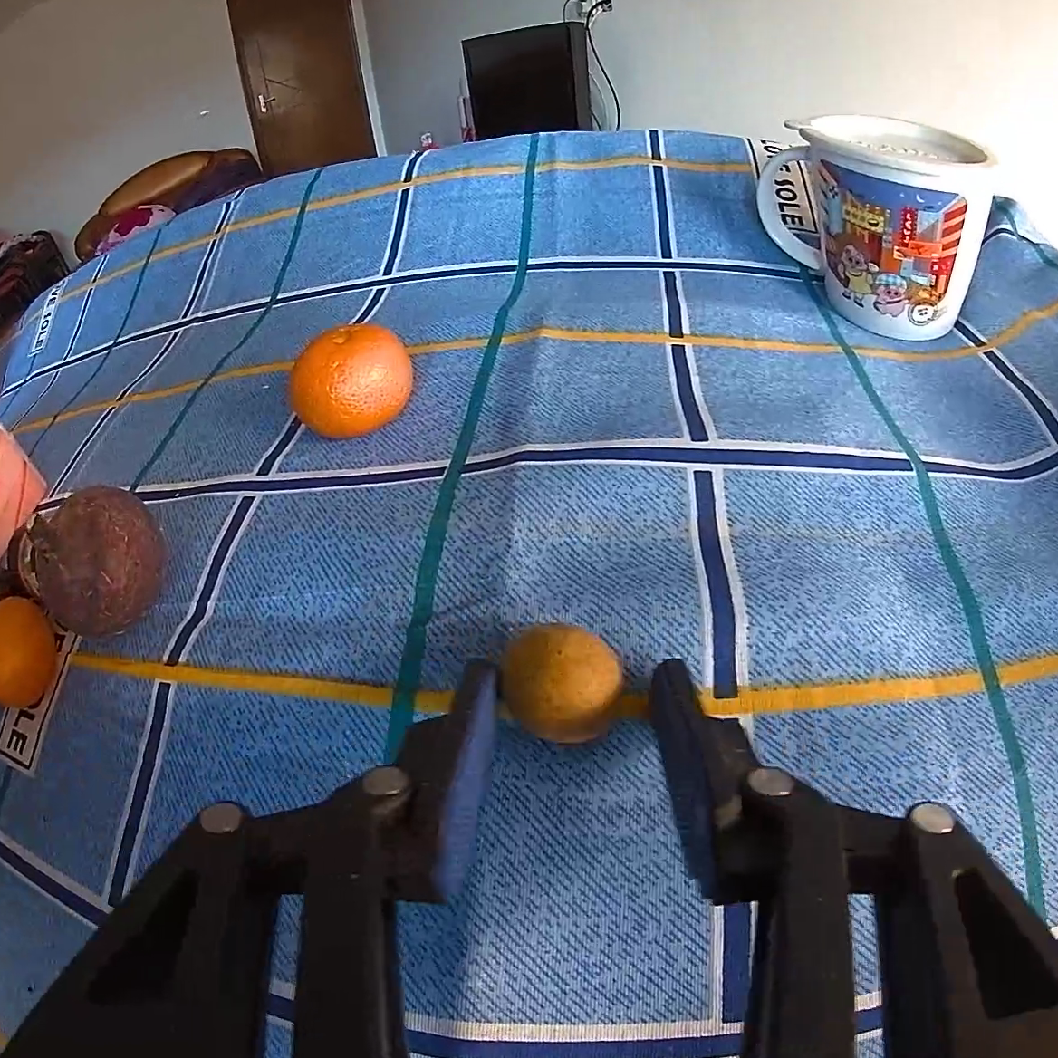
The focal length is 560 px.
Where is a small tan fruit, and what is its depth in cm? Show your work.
Pixel: (562, 680)
Opposite edges: (499, 668), (621, 698)
Size in pixels = sqrt((621 - 499)**2 + (698 - 668)**2) = 126 px
Physical size ~ 2.6 cm
Distance = focal length * physical size / size in pixels = 560 * 2.6 / 126 = 11.6 cm
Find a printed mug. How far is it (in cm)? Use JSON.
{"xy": [891, 226], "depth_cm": 17.9}
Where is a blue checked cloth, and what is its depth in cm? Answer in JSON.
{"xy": [837, 543], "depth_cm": 14.8}
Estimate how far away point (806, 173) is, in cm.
26.9
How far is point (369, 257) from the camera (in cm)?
28.4
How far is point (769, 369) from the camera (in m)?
0.206
